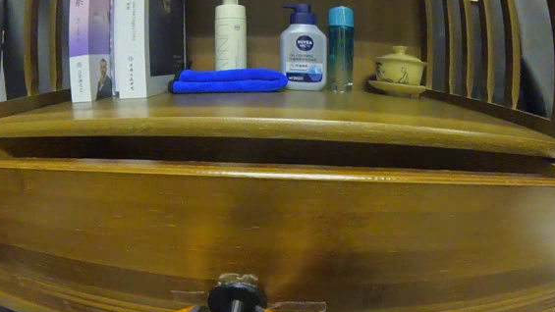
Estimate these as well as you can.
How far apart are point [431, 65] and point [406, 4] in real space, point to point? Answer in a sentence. Measured in 3D, the distance from point [431, 65] to point [406, 4] is 5.4 inches.
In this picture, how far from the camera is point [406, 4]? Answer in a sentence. Point [406, 4] sits 19.0 inches from the camera.
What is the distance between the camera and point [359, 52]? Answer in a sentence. In this image, the depth of point [359, 52] is roughly 20.2 inches.
